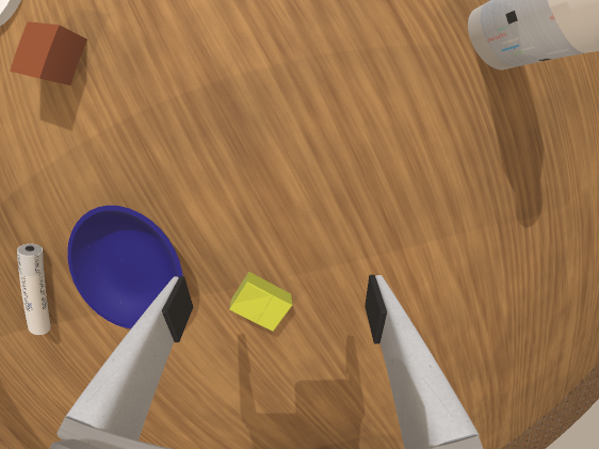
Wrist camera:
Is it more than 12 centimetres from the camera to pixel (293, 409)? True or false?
True.
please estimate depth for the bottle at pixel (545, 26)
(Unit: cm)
9
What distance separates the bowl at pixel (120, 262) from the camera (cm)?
16
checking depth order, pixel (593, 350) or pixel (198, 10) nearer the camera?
pixel (198, 10)
